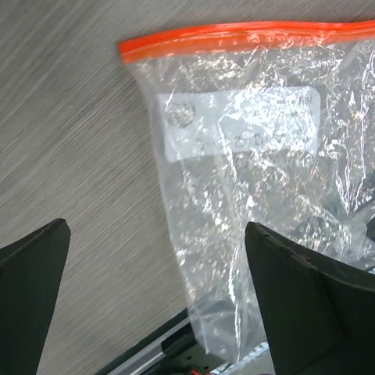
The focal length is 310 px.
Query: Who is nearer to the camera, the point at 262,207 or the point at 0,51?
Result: The point at 0,51 sits closer.
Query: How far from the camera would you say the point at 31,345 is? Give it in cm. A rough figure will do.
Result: It's roughly 10 centimeters from the lens.
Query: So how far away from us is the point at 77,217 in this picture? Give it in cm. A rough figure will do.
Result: 24 centimeters, roughly.
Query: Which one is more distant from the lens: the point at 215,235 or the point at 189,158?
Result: The point at 215,235 is further.
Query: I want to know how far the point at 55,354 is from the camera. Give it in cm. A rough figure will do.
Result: About 32 centimeters.
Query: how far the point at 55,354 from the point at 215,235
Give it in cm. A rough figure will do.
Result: 22 centimeters or so.
